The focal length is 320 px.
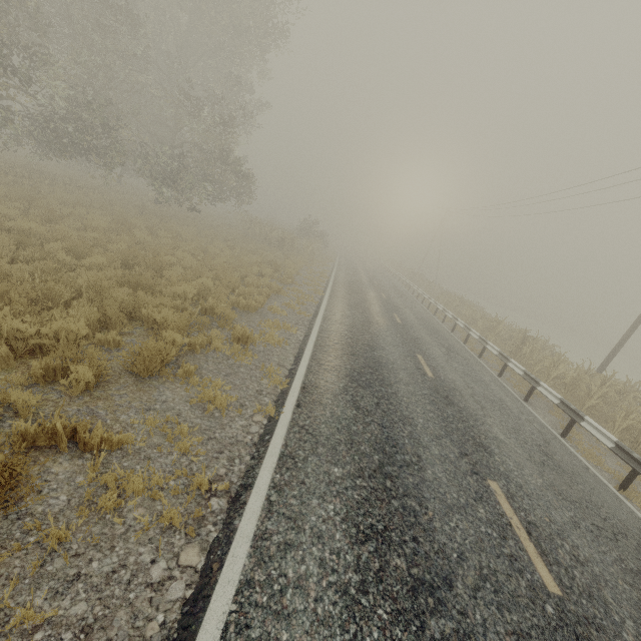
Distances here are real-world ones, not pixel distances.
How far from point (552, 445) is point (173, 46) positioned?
32.7m

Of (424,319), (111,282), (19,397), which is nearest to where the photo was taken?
(19,397)

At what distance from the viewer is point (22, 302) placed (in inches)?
210

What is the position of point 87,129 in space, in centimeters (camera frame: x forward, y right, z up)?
(1561, -1134, 929)

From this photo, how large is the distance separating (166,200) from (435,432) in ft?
66.4

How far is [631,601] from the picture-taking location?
402 centimetres

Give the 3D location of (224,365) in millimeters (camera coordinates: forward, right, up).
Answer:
(6512, -1943, -906)

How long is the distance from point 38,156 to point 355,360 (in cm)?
2243

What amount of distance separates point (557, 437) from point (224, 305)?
976cm

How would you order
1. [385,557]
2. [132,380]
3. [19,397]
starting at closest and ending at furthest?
[385,557] → [19,397] → [132,380]

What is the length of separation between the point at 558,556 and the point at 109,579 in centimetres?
530

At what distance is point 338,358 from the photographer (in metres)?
8.41

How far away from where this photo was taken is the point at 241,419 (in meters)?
5.12

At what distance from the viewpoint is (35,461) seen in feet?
11.0

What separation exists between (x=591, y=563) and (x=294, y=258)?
20732 mm

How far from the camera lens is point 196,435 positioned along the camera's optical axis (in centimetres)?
448

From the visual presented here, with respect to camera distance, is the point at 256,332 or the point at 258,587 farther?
the point at 256,332

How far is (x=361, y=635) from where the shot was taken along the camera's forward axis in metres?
2.70

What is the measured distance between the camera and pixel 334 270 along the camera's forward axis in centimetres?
2564

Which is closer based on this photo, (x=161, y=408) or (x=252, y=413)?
(x=161, y=408)

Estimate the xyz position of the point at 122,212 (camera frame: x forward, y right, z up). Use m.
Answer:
(15.91, -9.82, 5.35)

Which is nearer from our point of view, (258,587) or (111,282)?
(258,587)
